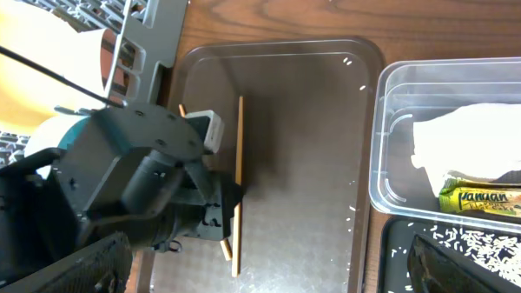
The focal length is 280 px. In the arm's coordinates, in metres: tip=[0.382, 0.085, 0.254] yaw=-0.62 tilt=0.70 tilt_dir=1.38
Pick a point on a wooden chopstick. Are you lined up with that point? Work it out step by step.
Wooden chopstick: pixel (227, 249)
Going straight down, the gripper lands at: (338, 225)
Offset right in the image: about -0.144 m
Offset up in the image: about -0.034 m
Image right, in the arm's axes = (cos(yaw), sin(yaw)) = (cos(-0.62), sin(-0.62)) = (0.814, -0.581)
Image up, in the arm's axes = (-sin(yaw), cos(yaw)) = (0.581, 0.814)
Move = offset right * image right + offset up * image up = -0.144 * (0.814, -0.581) + (-0.034) * (0.581, 0.814) = (-0.137, 0.056) m
Goal = tip + move = (0.382, 0.085) + (-0.137, 0.056) = (0.245, 0.141) m
Length of the move = sqrt((-0.137)^2 + 0.056^2) = 0.148 m
Lined up (within 0.02 m)? 0.148 >= 0.02, so no
